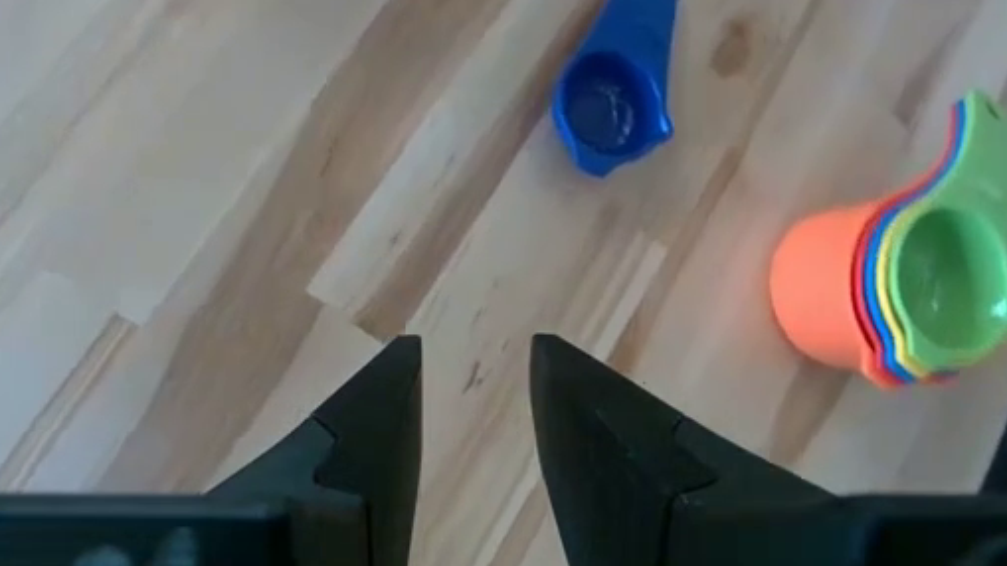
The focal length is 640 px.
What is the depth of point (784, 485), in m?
0.060
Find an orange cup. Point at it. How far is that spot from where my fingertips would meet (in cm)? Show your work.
Where the fingertips would meet: at (485, 367), depth ≈ 11.0 cm
Orange cup: at (810, 278), depth ≈ 29.1 cm
Ahead = object depth − fingertip depth = 29.1 − 11.0 = 18.1 cm
Right of the fingertips ≈ 16.5 cm
Down from the fingertips ≈ -0.9 cm
Straight-line distance = √(ahead² + right² + down²) = √(18.1² + 16.5² + (-0.9)²) = 24.5 cm
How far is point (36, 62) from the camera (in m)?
0.248
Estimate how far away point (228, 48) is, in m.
0.267
